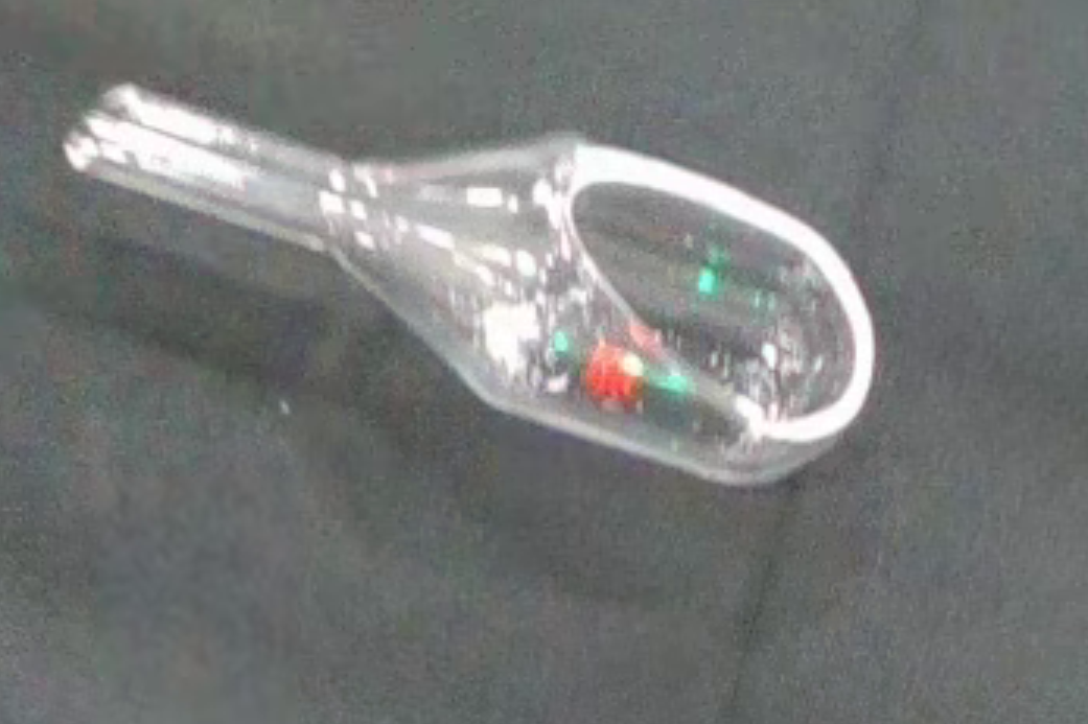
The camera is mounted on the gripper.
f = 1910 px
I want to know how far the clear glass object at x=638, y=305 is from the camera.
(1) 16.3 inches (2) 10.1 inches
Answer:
(2) 10.1 inches
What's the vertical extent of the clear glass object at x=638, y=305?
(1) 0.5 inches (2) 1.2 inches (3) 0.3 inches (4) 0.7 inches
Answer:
(2) 1.2 inches
